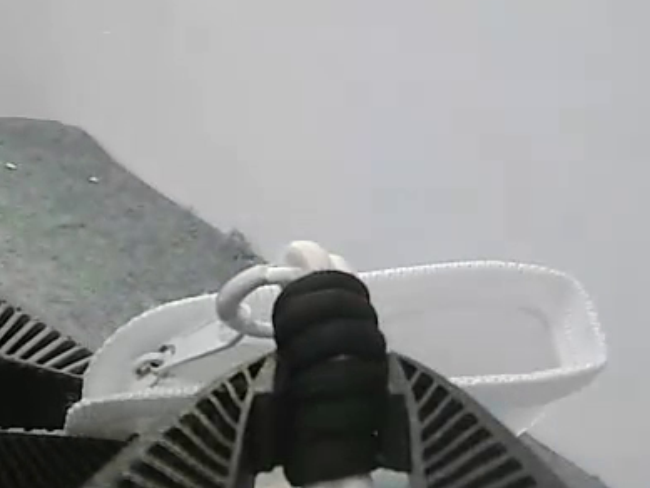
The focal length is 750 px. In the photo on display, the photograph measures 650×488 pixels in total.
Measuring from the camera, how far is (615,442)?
1.626ft

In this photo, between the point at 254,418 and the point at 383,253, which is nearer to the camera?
the point at 254,418

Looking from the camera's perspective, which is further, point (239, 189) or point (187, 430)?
point (239, 189)

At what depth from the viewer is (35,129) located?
74.4 centimetres

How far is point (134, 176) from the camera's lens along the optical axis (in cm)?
71.4

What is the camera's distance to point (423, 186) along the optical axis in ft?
1.800

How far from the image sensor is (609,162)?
461mm

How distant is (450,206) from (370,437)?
0.430 meters

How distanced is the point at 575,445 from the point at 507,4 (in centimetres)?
30.3

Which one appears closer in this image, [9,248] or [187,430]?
[187,430]

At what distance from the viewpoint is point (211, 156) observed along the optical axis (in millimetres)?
666

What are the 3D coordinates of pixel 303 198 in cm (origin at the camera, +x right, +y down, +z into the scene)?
(-1.8, -3.8, 61.7)

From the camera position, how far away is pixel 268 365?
0.127m

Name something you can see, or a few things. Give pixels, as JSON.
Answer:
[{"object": "black-wrapped zipper pull cord", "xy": [330, 348]}]

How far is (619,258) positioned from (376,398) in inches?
15.52

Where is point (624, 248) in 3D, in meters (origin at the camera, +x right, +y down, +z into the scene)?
(0.190, 0.003, 0.466)

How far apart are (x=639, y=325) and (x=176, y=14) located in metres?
0.453

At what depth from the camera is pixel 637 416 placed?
18.96 inches
